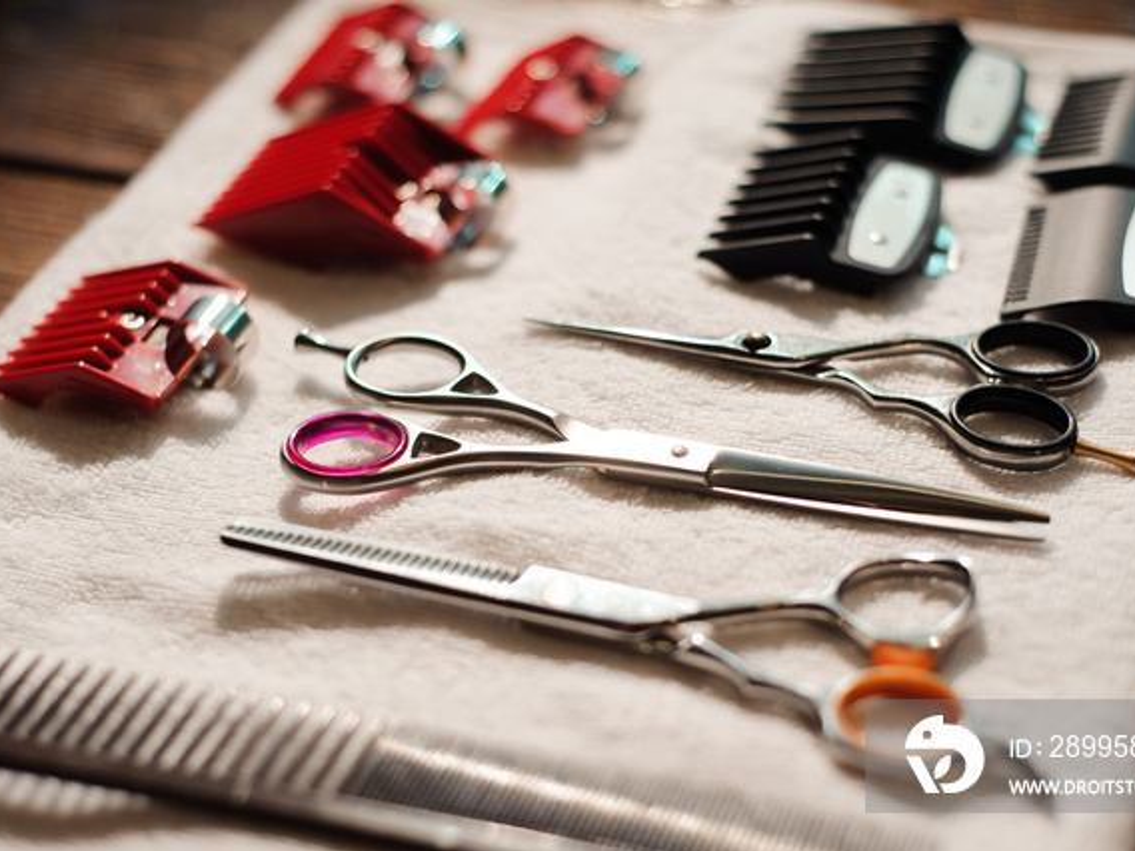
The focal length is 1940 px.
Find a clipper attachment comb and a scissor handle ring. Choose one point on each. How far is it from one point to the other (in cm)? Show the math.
Clipper attachment comb: pixel (362, 190), depth ≈ 48.3 cm
Scissor handle ring: pixel (920, 638), depth ≈ 37.1 cm
Gap across the image ≈ 15.5 cm
Depth gap = 48.3 − 37.1 = 11.2 cm
Distance = √(gap across the image² + depth gap²) = √(15.5² + 11.2²) = 19.1 cm
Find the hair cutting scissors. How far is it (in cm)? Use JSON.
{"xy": [600, 456], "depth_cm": 41.7}
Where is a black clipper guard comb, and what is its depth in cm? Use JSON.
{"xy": [908, 92], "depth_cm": 50.9}
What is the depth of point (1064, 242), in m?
0.457
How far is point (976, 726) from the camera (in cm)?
36.5
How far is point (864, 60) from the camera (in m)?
0.530
